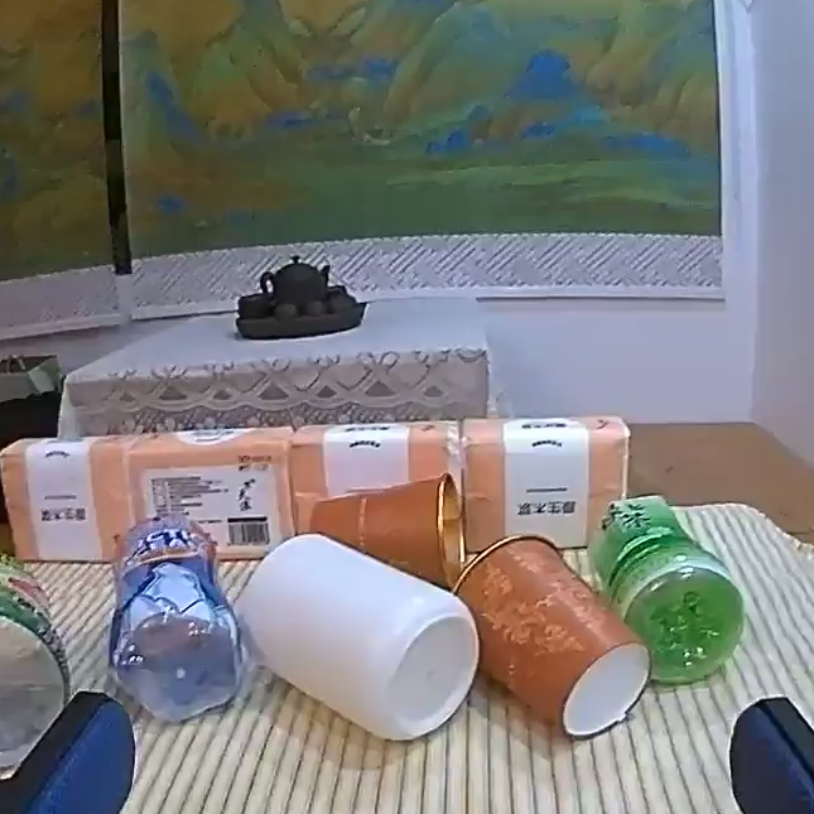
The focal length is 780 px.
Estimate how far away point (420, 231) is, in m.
1.775
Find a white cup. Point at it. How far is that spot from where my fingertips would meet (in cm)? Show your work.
Where the fingertips would meet: at (437, 696), depth ≈ 12.9 cm
White cup: at (372, 641), depth ≈ 31.7 cm
Forward = object depth − fingertip depth = 31.7 − 12.9 = 18.8 cm
Right of the fingertips ≈ -2.5 cm
Down from the fingertips ≈ 3.0 cm
Straight-line distance = √(forward² + right² + down²) = √(18.8² + (-2.5)² + 3.0²) = 19.2 cm
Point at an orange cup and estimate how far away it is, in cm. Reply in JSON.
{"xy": [562, 653], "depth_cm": 32.7}
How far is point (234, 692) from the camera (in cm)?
36.0
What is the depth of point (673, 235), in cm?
175.4
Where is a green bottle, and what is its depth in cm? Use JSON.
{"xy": [674, 589], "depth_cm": 35.8}
